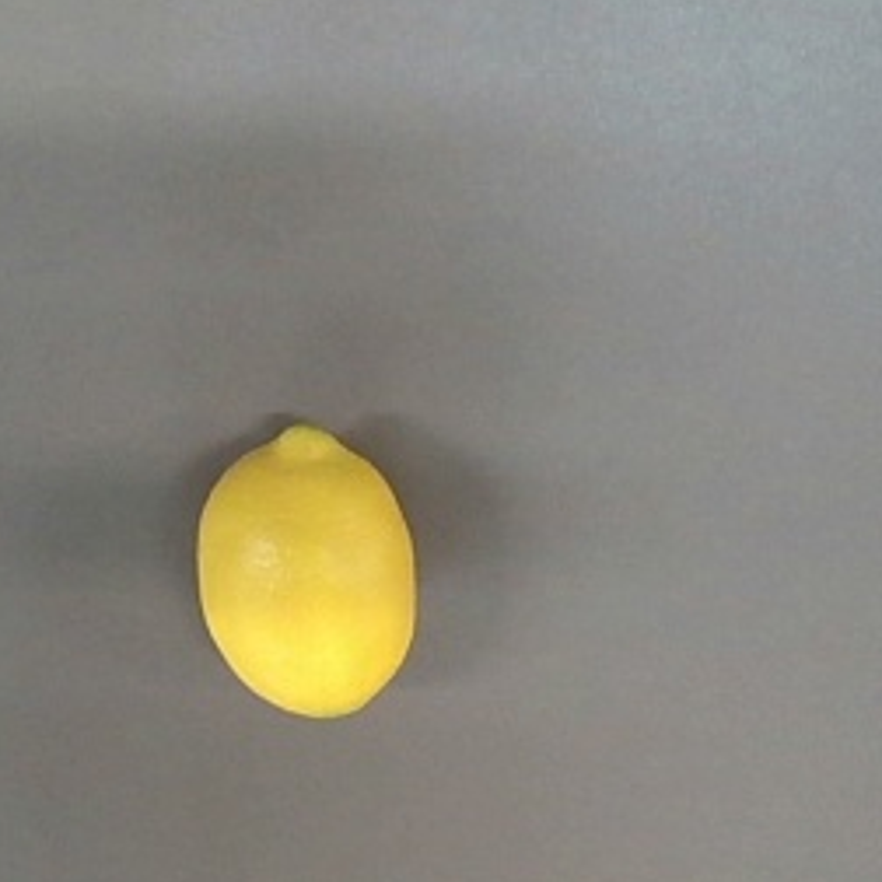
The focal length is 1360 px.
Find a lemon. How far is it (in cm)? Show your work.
Pixel: (302, 530)
Endpoints: (306, 425), (306, 715)
Size in pixels = 715 - 425 = 290 px
Physical size ≈ 8.8 cm
Depth = focal length × physical size / size in pixels = 1360 × 8.8 / 290 = 41.3 cm
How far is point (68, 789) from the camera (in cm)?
48.3
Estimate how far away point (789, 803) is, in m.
0.473
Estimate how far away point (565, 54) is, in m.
0.398
